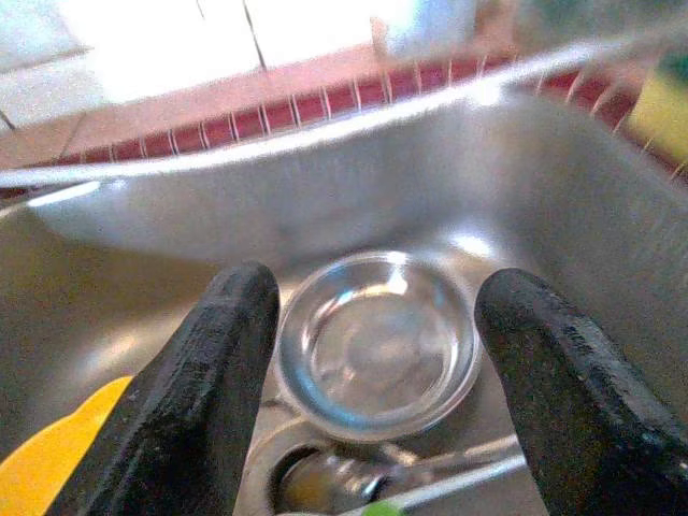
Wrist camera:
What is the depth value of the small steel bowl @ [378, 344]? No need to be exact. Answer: It's 0.31 m away.
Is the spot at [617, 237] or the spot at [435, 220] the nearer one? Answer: That would be the spot at [617, 237].
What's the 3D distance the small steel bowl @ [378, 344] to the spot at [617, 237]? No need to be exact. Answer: ~0.17 m
